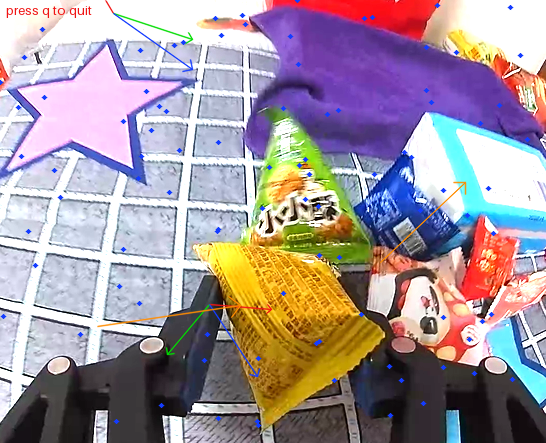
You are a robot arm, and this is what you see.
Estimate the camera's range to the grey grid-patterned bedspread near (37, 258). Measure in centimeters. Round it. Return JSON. {"value_cm": 15}
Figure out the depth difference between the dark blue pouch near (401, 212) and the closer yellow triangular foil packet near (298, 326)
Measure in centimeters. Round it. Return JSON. {"value_cm": 10}
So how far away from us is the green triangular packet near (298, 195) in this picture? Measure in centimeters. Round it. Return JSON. {"value_cm": 15}
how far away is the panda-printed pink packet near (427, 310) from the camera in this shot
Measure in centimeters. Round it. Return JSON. {"value_cm": 14}
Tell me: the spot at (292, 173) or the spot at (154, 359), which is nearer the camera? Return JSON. {"value": "spot at (154, 359)"}
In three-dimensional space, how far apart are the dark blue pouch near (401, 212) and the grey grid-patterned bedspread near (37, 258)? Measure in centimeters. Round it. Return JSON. {"value_cm": 22}
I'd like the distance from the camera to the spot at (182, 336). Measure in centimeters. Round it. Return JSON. {"value_cm": 8}
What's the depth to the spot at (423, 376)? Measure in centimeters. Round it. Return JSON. {"value_cm": 6}
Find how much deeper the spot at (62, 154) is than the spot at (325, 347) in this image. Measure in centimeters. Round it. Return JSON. {"value_cm": 11}
